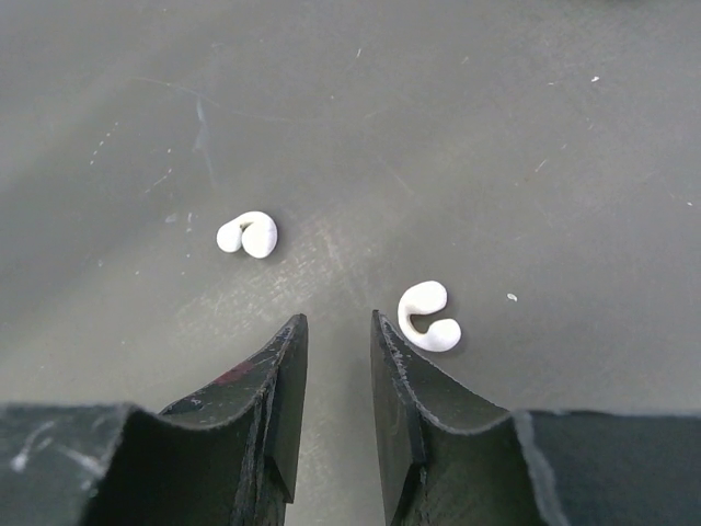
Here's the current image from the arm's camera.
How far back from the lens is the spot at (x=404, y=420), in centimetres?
6.9cm.
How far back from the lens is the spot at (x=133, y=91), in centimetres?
24.6cm.
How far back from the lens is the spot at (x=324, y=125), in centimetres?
21.2cm.
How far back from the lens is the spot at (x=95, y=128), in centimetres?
24.5cm.
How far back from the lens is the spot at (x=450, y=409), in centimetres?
7.3cm.
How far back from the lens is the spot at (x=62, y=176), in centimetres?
24.1cm.
